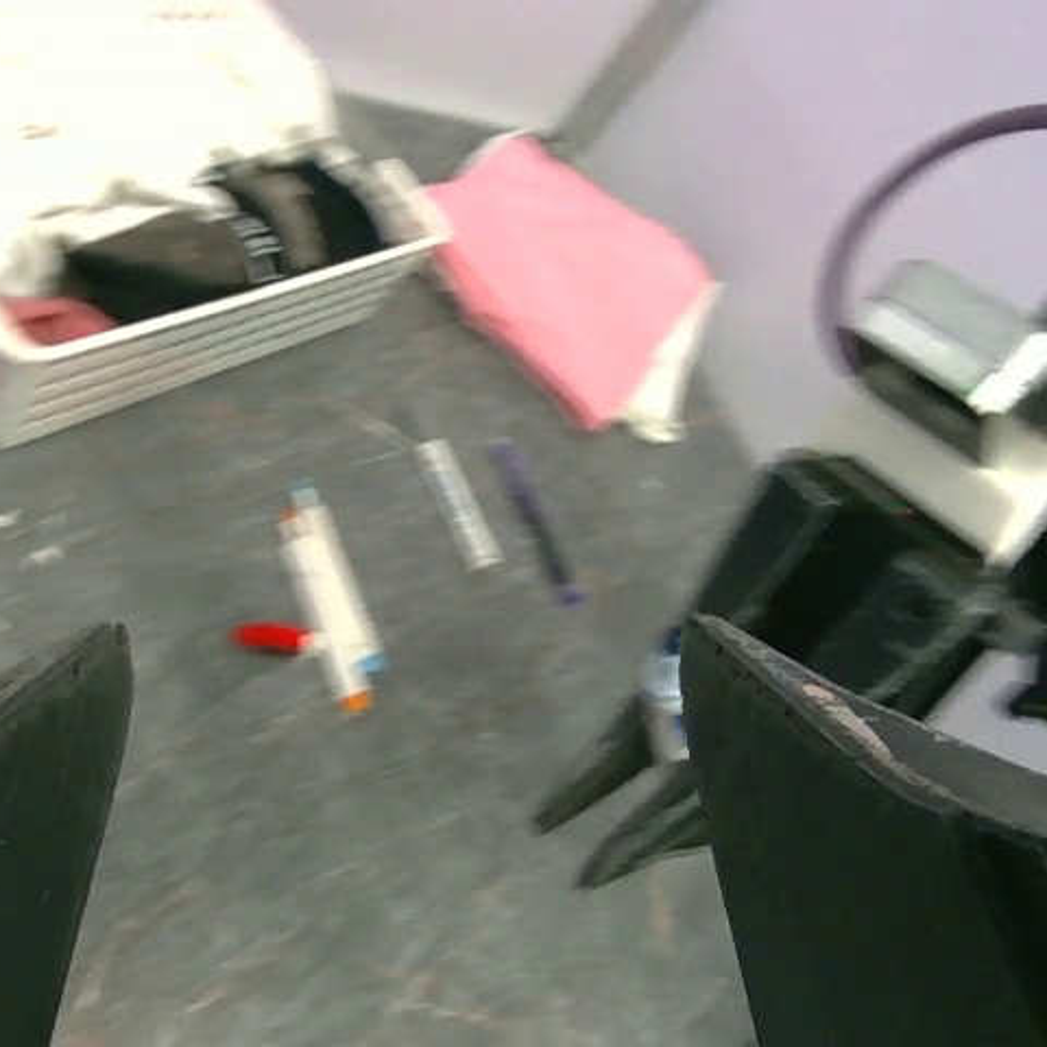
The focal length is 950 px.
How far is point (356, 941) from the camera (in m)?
0.402
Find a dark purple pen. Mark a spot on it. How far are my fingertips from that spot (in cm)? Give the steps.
Where the fingertips would meet: at (403, 644), depth: about 14.9 cm
Dark purple pen: at (507, 456), depth: about 61.5 cm
Ahead = object depth - fingertip depth = 61.5 - 14.9 = 46.6 cm
Right of the fingertips: about 6.1 cm
Down from the fingertips: about -6.4 cm
Straight-line distance = sqrt(ahead^2 + right^2 + down^2) = sqrt(46.6^2 + 6.1^2 + (-6.4)^2) = 47.4 cm
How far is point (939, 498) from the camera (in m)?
0.248
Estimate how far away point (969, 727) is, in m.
0.704
